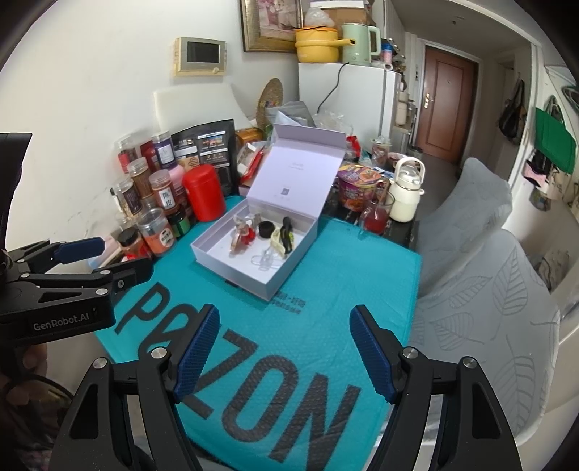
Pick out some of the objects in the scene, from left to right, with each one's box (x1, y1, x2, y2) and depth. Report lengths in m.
- teal padded mailer: [97, 217, 420, 471]; 0.326 m
- spice jar: [113, 178, 143, 218]; 0.456 m
- spice jar: [117, 135, 137, 174]; 0.481 m
- spice jar: [127, 157, 153, 199]; 0.472 m
- spice jar: [137, 208, 175, 256]; 0.502 m
- spice jar: [140, 141, 161, 173]; 0.561 m
- spice jar: [149, 170, 178, 216]; 0.510 m
- spice jar: [152, 132, 176, 168]; 0.512 m
- spice jar: [168, 207, 191, 239]; 0.590 m
- red canister: [183, 164, 226, 222]; 0.568 m
- white gift box: [191, 125, 346, 300]; 0.582 m
- white refrigerator: [299, 63, 401, 151]; 0.856 m
- glass cup: [359, 192, 395, 235]; 0.541 m

